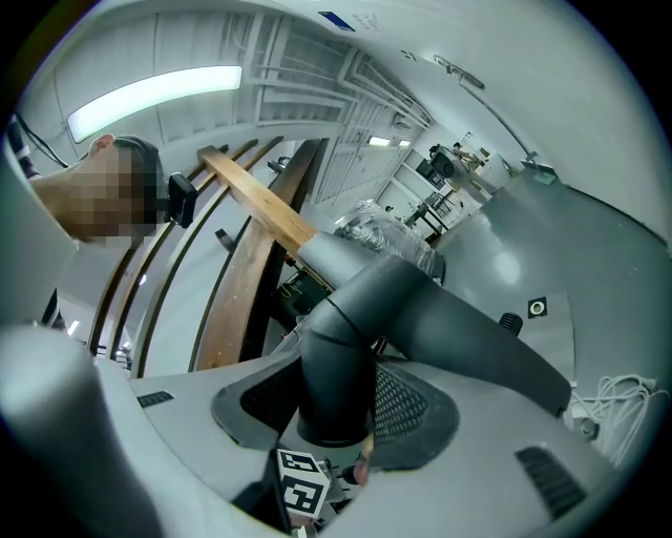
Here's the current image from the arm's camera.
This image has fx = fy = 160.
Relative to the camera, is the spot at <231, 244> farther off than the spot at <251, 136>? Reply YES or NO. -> YES
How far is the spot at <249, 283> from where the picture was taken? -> 2.5 feet
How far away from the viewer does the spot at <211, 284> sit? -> 5.8 feet
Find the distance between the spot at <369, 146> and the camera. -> 10.0 feet
